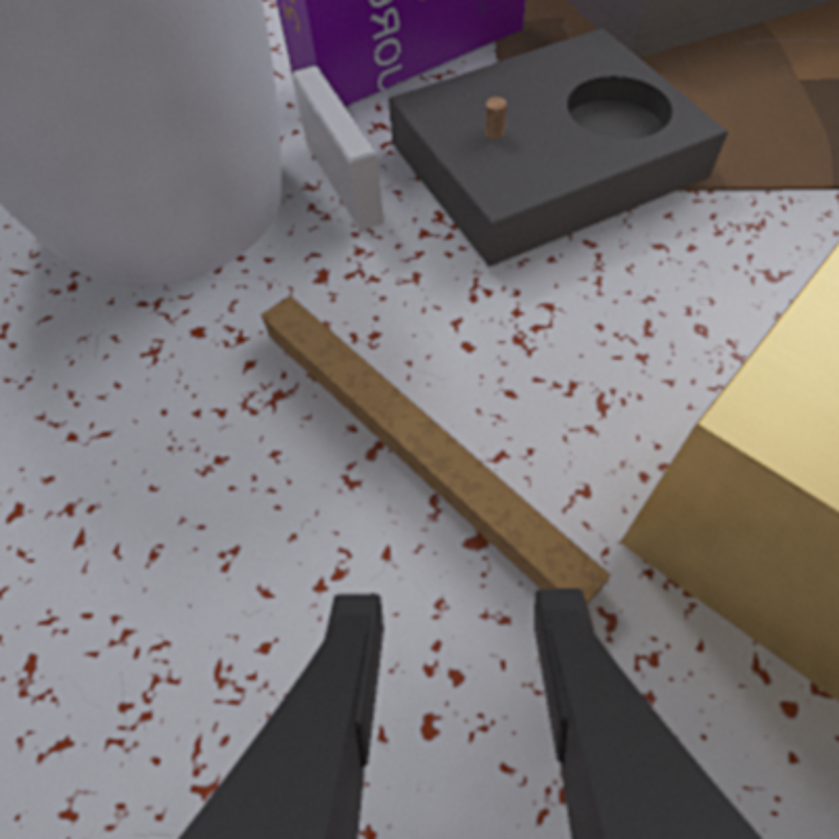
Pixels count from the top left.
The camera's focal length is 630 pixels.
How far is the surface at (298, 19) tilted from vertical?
1 degree
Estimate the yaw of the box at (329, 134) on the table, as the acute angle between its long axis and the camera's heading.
21 degrees
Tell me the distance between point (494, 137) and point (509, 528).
13.2 cm
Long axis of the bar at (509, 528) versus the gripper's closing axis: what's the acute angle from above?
47 degrees
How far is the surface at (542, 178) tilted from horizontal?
0 degrees
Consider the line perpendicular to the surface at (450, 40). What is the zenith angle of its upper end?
90 degrees
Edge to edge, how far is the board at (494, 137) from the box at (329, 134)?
1.9 cm
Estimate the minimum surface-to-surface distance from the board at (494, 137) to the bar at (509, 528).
5.5 cm
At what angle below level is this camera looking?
58 degrees
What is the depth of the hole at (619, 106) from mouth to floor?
0.9 cm
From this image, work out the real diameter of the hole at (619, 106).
3.5 cm
